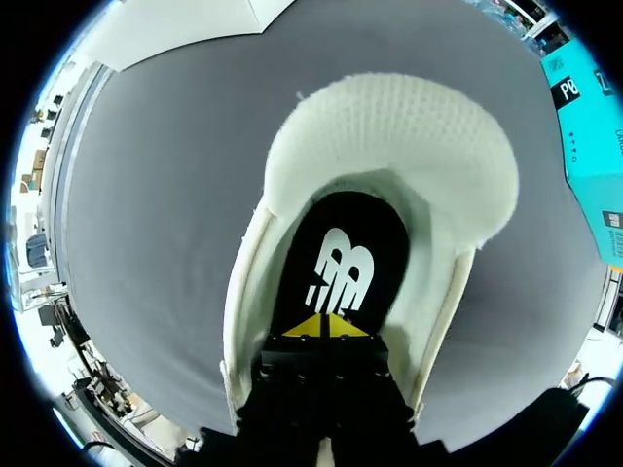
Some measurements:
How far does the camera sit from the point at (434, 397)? 15 centimetres
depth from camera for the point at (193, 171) 14 centimetres
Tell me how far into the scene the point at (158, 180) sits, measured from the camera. 14 centimetres
